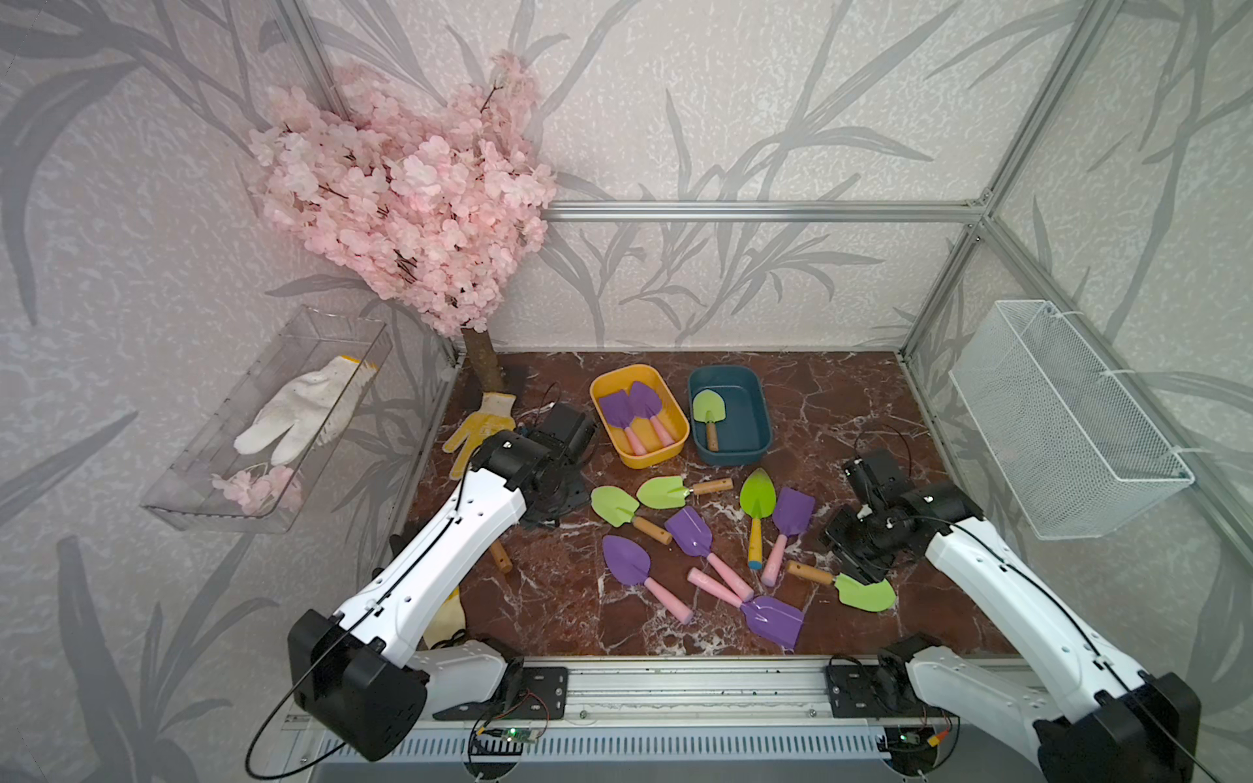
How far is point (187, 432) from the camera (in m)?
0.582
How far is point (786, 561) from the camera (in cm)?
87.3
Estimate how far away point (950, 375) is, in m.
0.916
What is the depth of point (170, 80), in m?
0.560
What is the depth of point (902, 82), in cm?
81.0
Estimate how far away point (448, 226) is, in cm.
73.5
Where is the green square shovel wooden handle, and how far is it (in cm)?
(708, 407), 110.8 cm
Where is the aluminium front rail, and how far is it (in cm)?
(778, 695), 76.4 cm
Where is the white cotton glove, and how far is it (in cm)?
(317, 407), 70.4 cm
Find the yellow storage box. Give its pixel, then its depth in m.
(645, 424), 1.081 m
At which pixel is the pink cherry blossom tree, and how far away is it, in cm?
(435, 199), 67.2 cm
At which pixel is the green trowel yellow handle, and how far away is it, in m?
(757, 495), 0.969 m
